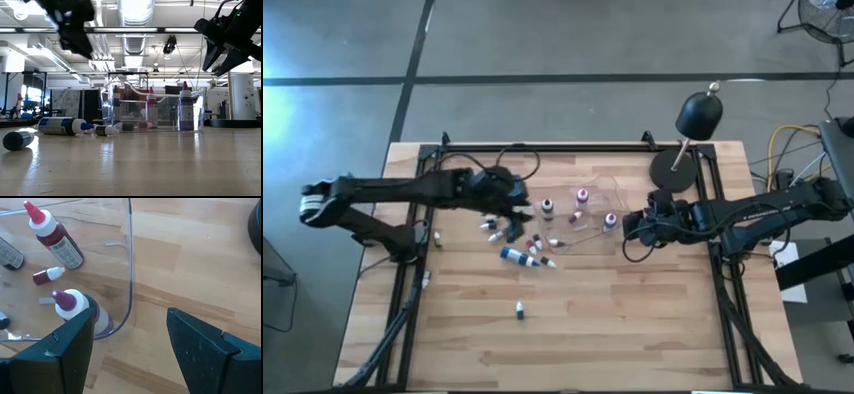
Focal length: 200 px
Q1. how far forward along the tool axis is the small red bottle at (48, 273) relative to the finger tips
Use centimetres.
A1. 18.9

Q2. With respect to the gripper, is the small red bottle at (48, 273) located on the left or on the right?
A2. left

